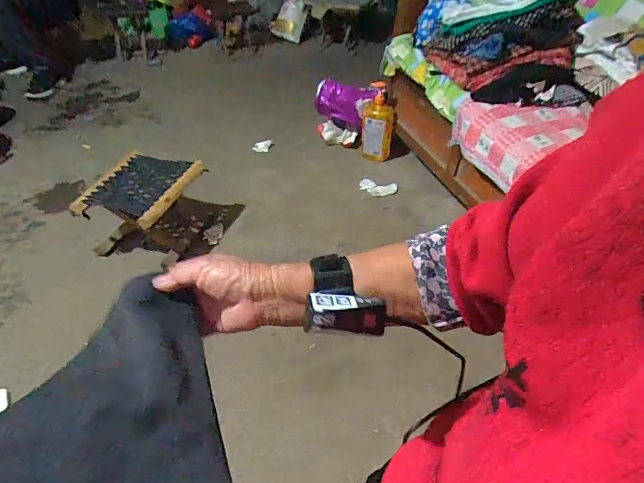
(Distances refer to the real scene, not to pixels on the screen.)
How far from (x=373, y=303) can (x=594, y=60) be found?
121.8cm

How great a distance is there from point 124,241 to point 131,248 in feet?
0.094

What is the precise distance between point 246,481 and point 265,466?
43 millimetres

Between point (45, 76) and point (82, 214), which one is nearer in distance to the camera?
point (82, 214)

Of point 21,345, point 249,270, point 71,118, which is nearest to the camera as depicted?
point 249,270

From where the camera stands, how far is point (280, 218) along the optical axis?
1348mm

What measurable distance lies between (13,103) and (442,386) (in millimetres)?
2360

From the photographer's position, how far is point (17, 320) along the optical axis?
40.73 inches

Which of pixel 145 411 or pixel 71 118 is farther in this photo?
pixel 71 118

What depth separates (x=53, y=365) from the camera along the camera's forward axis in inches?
41.60

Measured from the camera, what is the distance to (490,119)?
1.048 meters

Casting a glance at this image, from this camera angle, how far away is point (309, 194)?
1383mm

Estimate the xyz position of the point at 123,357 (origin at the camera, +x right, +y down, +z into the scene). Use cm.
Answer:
(-17.8, 10.4, 35.8)

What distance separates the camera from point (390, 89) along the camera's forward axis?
1.445 m

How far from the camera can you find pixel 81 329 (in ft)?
3.728

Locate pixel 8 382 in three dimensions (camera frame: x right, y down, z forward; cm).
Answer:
(-78.4, 35.2, 99.8)

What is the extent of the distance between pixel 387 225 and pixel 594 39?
2.671 feet

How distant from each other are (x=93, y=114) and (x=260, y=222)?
45.02 inches

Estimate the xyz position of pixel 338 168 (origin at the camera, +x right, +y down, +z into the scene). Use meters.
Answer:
(0.062, -0.276, 1.508)

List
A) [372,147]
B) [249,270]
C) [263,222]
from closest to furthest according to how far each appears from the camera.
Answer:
[249,270], [263,222], [372,147]

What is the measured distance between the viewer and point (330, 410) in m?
0.831

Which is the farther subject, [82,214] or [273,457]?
[82,214]

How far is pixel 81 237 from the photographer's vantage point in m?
1.155
